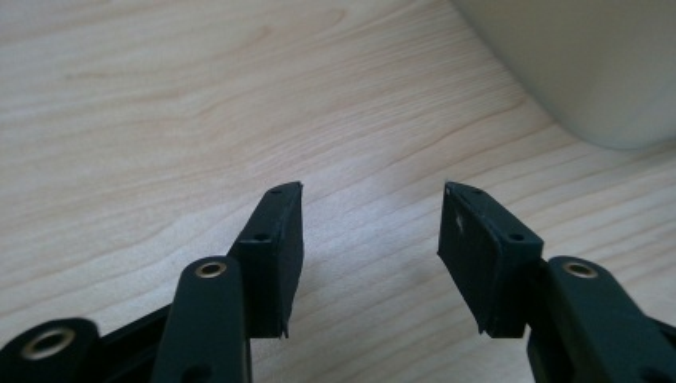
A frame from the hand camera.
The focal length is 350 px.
Based on this photo, what's the distance between the bin located at <589, 72> and the surface at <259, 96>? Round it.
13cm.

Please report how much more distance separates the camera from the surface at <375, 58> than from the surface at <86, 270>. Round it.
5cm.

How far are the surface at <289, 367> and the surface at <86, 270> from each other? Round it.
8cm.

Length of the straight line joining the surface at <75, 315> and the surface at <656, 19>? Round it.
20cm.

Need to know if the surface at <259, 96> is further from the camera than the surface at <115, 240>.
Yes.

How far back from the lens is the bin located at <589, 72>? Round it.
13cm.

Report the depth value at the surface at <656, 19>. Round it.
11cm.

